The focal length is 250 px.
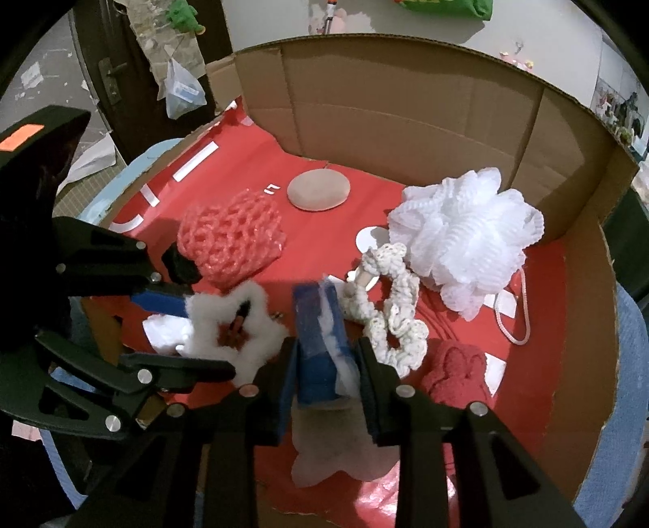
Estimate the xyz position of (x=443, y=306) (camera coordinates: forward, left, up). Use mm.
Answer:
(152, -79, -16)

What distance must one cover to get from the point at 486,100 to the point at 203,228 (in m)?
0.200

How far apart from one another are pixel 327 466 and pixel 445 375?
77mm

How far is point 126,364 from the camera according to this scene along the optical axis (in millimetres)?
80

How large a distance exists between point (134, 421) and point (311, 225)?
0.178 metres

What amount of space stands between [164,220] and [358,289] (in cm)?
19.0

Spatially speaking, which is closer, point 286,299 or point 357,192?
point 286,299

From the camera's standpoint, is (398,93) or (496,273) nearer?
(496,273)

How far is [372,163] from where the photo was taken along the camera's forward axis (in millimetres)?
213

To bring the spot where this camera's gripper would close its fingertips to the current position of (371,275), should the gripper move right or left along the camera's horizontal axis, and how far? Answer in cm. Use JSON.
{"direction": "right", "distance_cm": 2.7}

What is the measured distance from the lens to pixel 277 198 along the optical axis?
220mm

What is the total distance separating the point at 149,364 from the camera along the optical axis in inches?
3.39

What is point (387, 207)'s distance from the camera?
19.9 cm

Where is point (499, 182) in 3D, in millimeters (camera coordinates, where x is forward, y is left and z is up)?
(117, -108, 61)

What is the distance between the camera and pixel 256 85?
0.633ft

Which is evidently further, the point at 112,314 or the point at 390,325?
the point at 112,314

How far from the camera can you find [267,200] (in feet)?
0.514

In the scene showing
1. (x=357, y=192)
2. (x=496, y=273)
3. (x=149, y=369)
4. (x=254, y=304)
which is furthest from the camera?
(x=357, y=192)

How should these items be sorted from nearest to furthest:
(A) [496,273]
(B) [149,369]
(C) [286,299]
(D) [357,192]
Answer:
1. (B) [149,369]
2. (A) [496,273]
3. (C) [286,299]
4. (D) [357,192]

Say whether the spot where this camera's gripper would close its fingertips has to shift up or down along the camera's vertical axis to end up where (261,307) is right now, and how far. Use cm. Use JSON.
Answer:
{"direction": "up", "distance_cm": 2.2}

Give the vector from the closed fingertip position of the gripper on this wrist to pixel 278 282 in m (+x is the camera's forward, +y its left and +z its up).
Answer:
(0.042, 0.034, 0.036)

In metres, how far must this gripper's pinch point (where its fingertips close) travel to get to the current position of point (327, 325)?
0.018

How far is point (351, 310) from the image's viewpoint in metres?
0.146

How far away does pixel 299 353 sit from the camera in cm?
11.3

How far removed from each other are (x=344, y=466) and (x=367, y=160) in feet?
0.789

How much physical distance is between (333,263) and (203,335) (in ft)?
0.325

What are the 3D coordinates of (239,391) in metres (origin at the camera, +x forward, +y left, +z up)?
(0.076, 0.029, -0.038)
